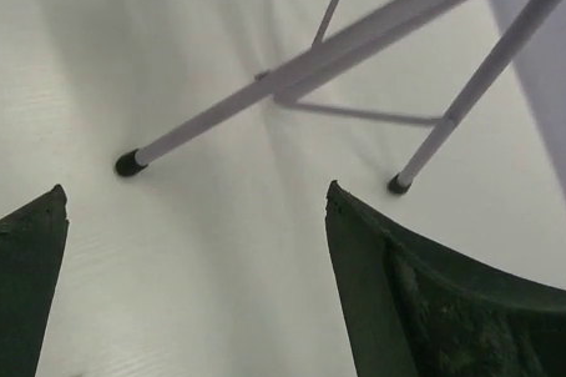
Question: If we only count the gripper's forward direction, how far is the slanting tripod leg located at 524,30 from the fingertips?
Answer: About 16.5 centimetres, forward only.

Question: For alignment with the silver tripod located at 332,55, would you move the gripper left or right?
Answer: Right!

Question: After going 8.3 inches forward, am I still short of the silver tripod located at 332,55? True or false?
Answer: false

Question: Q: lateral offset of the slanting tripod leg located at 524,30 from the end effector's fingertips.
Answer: Maybe 20.2 centimetres right.

